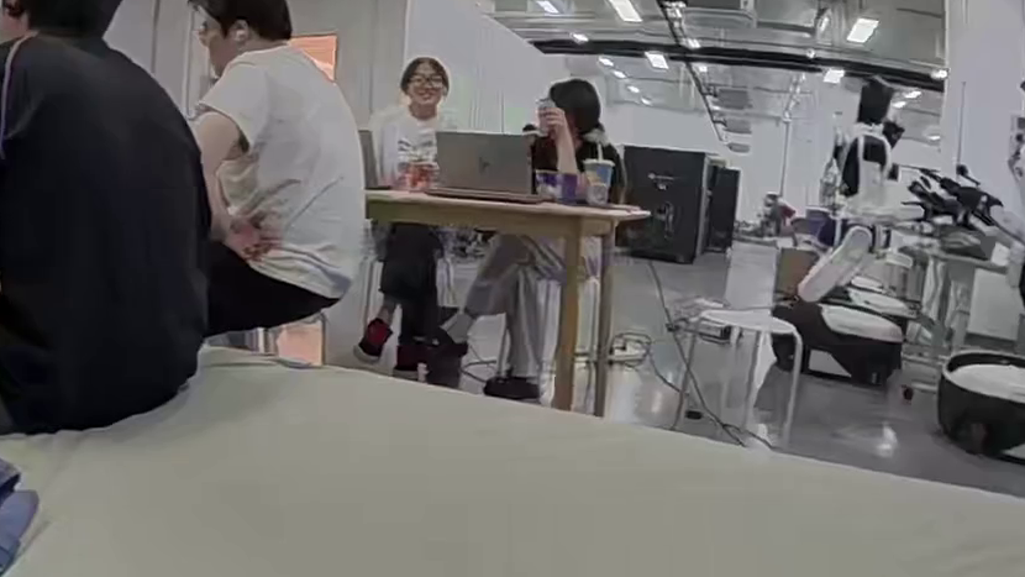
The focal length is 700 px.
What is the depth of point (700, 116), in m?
7.325
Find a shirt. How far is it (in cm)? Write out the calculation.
Location: (298, 179)
Opposite edges: (259, 48), (328, 295)
Span in pixels = √((328 − 259)² + (295 − 48)²) = 256 px
Real span ≈ 58.4 cm
Depth = focal length × real span / span in pixels = 700 × 58.4 / 256 = 159.7 cm
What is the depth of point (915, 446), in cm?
223.8
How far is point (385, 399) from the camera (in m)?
0.999
